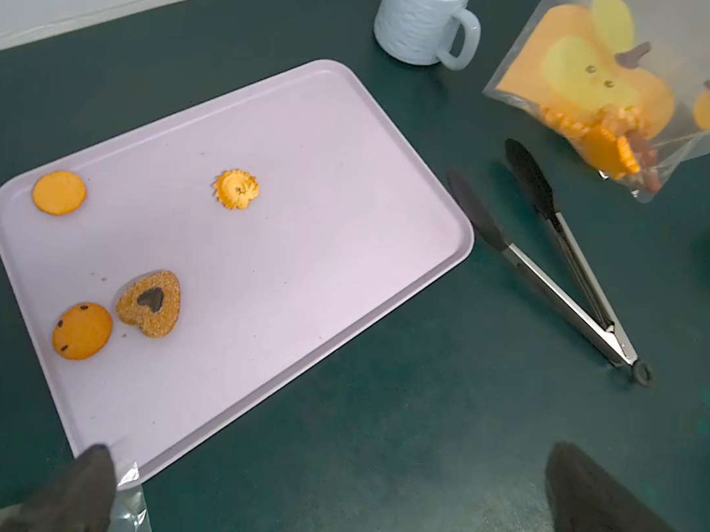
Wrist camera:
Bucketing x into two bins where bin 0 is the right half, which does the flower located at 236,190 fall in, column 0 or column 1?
column 1
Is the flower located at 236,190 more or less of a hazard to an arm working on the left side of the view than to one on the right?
more
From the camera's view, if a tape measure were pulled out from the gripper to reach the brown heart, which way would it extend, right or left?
left
